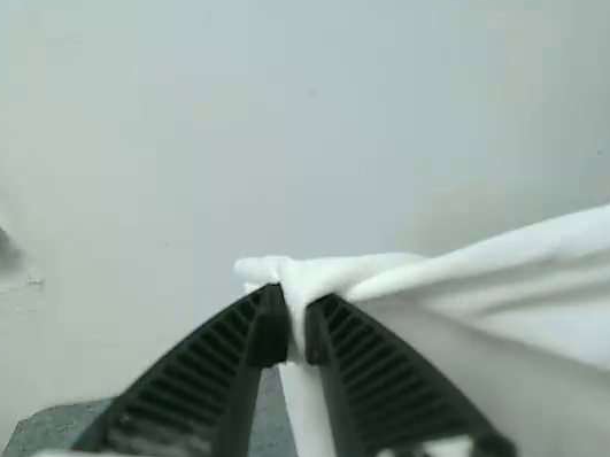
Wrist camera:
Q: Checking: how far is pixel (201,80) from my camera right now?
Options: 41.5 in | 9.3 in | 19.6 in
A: 19.6 in
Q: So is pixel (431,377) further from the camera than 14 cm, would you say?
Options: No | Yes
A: No
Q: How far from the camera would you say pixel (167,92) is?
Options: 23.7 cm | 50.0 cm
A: 50.0 cm
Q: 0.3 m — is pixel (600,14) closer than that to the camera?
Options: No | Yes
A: No
